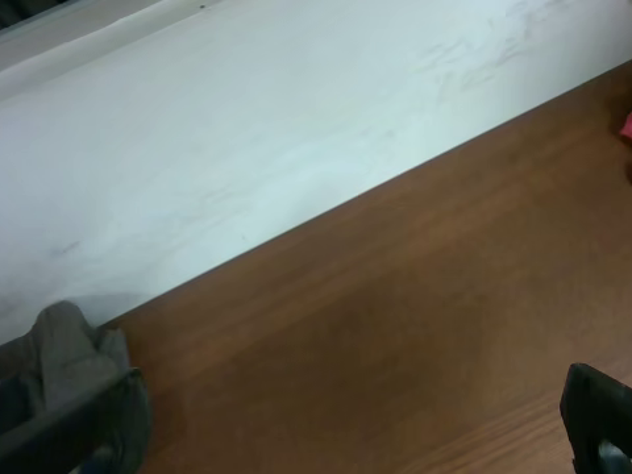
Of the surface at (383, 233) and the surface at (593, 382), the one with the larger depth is the surface at (383, 233).
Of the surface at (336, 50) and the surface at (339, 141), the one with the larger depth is the surface at (339, 141).
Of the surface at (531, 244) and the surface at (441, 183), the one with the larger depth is the surface at (441, 183).
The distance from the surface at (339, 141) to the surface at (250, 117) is 5.4 inches.
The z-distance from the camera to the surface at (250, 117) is 20.4 inches.
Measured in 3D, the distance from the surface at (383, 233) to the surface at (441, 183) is 5.1 inches.
